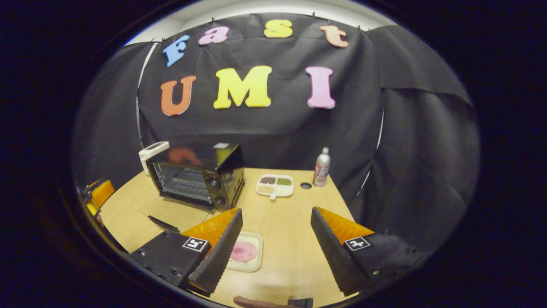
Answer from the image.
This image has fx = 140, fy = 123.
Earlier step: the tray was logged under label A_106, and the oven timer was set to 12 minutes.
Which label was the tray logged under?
A_106
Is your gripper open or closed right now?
It is open
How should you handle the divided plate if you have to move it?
Grip it gently by its handle or rim and keep it level so nothing in its compartments spills.
distance from camera to the divided snack plate at (275, 184)?
24.4 inches.
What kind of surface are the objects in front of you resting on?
A light wooden table
